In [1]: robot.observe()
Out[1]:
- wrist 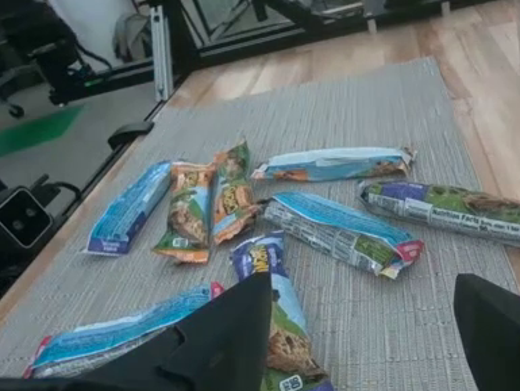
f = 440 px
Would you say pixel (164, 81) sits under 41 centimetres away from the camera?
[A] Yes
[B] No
[B]
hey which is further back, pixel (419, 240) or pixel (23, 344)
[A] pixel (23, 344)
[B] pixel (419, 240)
[A]
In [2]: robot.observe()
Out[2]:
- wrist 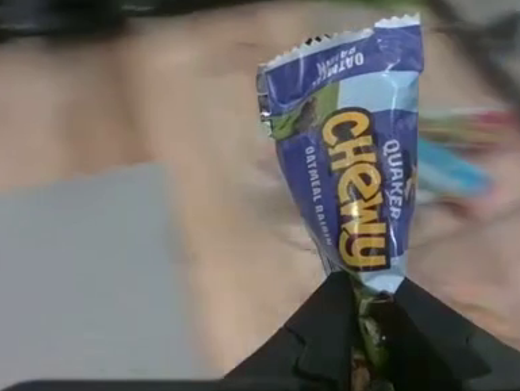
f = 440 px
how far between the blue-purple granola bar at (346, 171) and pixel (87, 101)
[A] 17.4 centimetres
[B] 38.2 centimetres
[B]
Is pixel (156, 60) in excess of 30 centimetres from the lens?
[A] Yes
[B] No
[A]
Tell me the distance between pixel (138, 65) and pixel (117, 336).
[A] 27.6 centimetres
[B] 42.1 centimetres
[A]
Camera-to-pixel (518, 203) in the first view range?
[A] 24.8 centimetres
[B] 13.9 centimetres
[A]
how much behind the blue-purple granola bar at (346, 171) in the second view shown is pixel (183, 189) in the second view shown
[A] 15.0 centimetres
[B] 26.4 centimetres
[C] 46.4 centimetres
[B]
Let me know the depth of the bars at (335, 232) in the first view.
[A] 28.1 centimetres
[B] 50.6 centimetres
[A]
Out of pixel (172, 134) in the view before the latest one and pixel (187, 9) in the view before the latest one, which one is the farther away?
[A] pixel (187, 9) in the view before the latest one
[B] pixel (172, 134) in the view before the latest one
[A]
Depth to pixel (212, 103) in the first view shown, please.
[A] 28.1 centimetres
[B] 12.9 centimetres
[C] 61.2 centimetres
[C]
